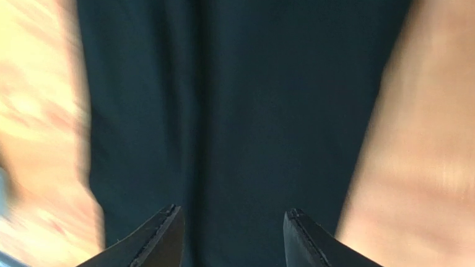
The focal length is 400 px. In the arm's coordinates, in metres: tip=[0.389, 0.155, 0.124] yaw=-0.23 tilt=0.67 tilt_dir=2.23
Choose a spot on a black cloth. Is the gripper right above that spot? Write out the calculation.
Black cloth: at (239, 35)
Going straight down, the gripper lands at: (331, 122)
Offset right in the image: about -0.060 m
Offset up in the image: about 0.045 m
Image right, in the arm's axes = (cos(yaw), sin(yaw)) = (cos(-0.23), sin(-0.23)) = (0.974, -0.228)
Image up, in the arm's axes = (-sin(yaw), cos(yaw)) = (0.228, 0.974)
Move = offset right * image right + offset up * image up = -0.060 * (0.974, -0.228) + 0.045 * (0.228, 0.974) = (-0.048, 0.058) m
Target = tip + move = (0.389, 0.155) + (-0.048, 0.058) = (0.341, 0.213) m
Distance to move = sqrt((-0.048)^2 + 0.058^2) = 0.075 m
Lined up (within 0.02 m)? 0.075 >= 0.02, so no
